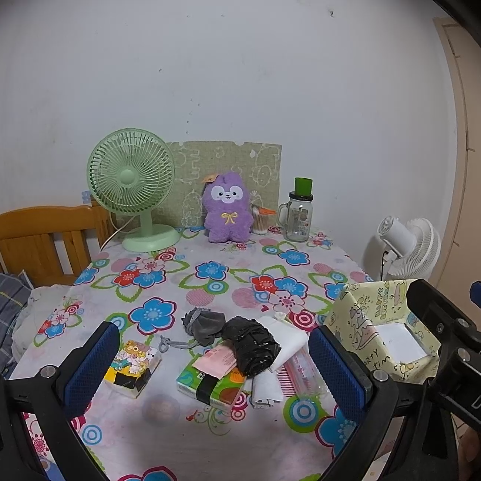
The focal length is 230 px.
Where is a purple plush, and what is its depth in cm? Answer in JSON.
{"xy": [225, 197], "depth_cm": 63.1}
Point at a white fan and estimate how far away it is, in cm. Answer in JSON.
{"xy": [404, 239], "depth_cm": 61.0}
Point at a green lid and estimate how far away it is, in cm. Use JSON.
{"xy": [303, 184], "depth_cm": 57.9}
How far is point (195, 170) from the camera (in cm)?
68.5
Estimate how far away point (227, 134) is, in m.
0.635
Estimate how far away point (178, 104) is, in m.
0.582
